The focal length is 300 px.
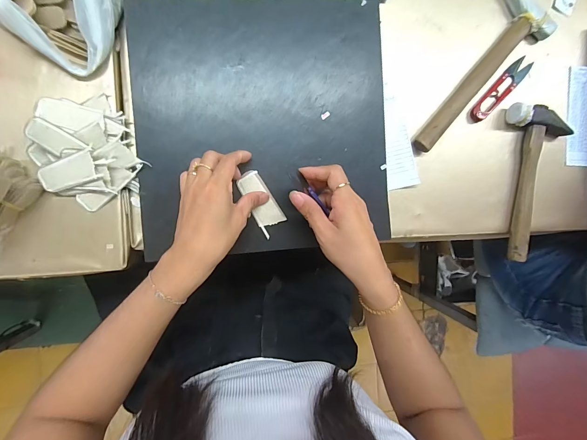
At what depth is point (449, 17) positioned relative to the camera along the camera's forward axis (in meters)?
0.41

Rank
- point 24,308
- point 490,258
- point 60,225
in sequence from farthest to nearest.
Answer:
point 24,308
point 490,258
point 60,225

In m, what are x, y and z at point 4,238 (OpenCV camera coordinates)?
(-0.330, 0.021, 0.348)

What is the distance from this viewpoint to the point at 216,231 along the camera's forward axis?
0.30 m

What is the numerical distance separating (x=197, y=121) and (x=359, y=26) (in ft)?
0.75

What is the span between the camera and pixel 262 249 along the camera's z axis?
37.3 centimetres

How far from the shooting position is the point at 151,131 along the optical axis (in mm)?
352

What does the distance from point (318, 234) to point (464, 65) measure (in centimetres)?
32.1

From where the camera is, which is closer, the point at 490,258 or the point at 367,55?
the point at 367,55

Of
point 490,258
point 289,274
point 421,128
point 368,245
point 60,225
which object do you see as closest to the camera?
point 368,245

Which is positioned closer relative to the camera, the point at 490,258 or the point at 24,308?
the point at 490,258

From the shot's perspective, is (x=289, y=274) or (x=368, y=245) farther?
(x=289, y=274)

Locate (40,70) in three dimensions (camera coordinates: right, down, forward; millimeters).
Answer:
(-289, -172, 348)

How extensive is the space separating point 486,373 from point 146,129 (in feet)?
4.64

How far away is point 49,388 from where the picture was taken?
282mm

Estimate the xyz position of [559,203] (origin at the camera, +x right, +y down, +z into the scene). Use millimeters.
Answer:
(398, -26, 456)

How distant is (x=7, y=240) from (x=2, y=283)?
86.7 cm

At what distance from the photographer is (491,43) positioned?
415 mm

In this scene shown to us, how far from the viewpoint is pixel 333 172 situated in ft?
1.01

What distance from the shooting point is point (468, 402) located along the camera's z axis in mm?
1206

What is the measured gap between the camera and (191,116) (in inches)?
14.05

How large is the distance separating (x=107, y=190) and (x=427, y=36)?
17.76 inches

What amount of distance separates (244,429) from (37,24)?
1.432 feet
